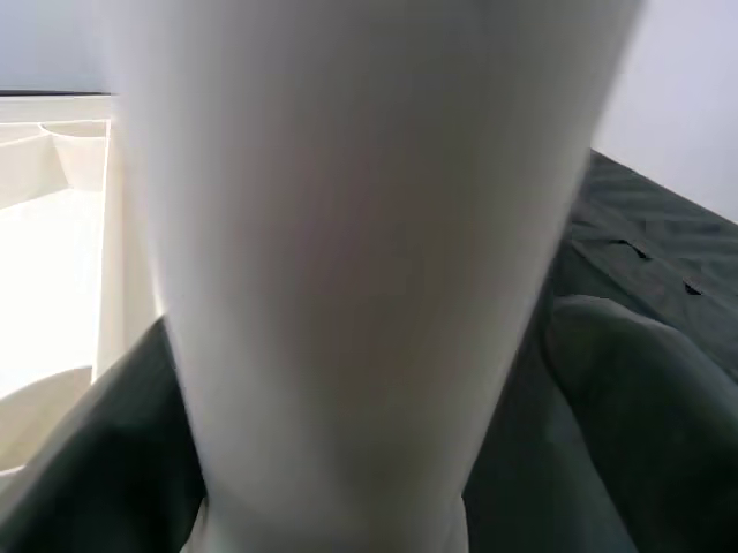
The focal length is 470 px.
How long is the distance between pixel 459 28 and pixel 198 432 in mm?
60

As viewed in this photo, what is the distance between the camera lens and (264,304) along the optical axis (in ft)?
0.20

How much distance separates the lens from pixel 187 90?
5.2 cm

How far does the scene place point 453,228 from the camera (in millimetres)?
60

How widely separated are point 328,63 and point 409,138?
0.01m

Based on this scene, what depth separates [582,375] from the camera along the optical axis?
78 millimetres

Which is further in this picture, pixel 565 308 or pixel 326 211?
pixel 565 308

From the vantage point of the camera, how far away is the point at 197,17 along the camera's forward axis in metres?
0.06

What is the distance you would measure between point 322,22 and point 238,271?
0.101ft

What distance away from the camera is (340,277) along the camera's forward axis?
57 mm

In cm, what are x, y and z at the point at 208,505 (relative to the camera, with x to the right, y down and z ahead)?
(-2.3, 3.4, 6.7)

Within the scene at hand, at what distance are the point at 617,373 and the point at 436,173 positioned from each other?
4.3 cm

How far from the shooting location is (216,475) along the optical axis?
64 mm

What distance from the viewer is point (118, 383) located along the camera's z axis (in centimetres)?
6.2

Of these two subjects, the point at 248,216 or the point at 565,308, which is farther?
the point at 565,308

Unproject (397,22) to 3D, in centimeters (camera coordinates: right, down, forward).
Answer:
(0.3, -2.5, 4.8)

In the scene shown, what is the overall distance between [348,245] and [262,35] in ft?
0.08

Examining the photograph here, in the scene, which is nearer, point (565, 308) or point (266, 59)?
point (266, 59)

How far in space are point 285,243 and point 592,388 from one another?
0.182 ft

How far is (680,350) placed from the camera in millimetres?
72

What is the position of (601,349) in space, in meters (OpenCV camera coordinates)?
(0.037, 0.013, 0.074)
